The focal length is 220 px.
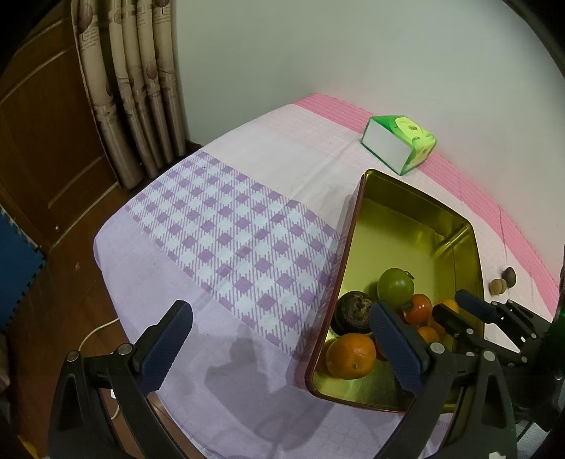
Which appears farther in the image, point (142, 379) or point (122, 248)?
point (122, 248)

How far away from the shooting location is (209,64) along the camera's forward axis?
1.892 ft

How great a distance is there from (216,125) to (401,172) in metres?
0.784

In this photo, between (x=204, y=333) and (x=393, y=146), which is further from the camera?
(x=393, y=146)

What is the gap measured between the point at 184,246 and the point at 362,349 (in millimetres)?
187

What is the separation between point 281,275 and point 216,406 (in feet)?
0.438

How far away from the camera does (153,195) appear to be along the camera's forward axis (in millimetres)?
236

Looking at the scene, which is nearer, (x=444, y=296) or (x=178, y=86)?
(x=444, y=296)

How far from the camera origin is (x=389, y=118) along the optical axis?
300mm

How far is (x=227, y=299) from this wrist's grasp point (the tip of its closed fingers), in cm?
7.3

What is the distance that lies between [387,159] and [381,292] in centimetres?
24.3

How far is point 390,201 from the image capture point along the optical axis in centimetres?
25.1

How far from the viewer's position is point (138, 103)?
2.004 feet

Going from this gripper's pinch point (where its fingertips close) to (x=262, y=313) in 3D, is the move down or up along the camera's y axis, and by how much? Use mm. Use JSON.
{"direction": "down", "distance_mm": 28}

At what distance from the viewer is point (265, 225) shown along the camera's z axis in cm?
22.8

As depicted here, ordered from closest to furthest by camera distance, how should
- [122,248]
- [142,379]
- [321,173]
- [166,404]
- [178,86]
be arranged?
[142,379] → [166,404] → [122,248] → [321,173] → [178,86]

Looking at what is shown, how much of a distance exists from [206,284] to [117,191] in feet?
3.645

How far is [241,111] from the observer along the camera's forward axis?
0.682 meters

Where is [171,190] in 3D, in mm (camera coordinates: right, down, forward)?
(-138, -63, 243)

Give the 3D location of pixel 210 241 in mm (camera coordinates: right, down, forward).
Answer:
(-72, 1, 213)

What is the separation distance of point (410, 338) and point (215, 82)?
0.894 meters

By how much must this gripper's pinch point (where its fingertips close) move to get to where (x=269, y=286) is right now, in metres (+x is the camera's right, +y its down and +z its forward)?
(-0.011, 0.007, 0.062)

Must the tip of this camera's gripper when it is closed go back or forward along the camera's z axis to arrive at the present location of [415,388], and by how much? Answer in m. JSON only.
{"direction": "back", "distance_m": 0.076}

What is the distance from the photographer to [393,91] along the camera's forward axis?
1.217ft

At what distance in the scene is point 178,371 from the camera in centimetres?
14.4

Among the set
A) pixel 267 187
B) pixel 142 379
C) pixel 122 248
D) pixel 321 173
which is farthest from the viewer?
pixel 321 173

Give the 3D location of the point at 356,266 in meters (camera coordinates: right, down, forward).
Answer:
(0.077, 0.027, 0.214)
